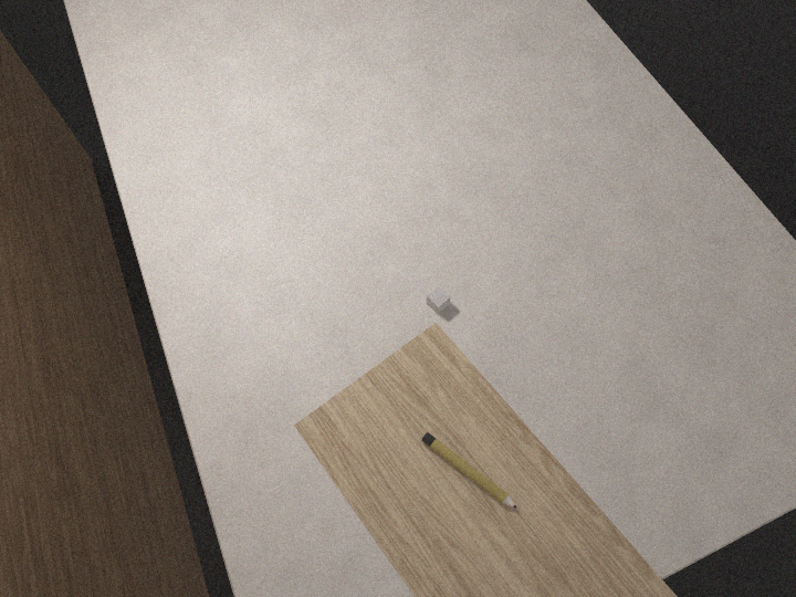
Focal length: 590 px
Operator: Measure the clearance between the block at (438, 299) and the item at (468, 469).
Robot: 151 mm
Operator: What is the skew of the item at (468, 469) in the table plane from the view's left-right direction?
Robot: 38 degrees
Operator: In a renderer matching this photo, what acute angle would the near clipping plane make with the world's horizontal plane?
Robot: 26 degrees
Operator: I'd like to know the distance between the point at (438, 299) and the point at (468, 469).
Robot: 205 mm
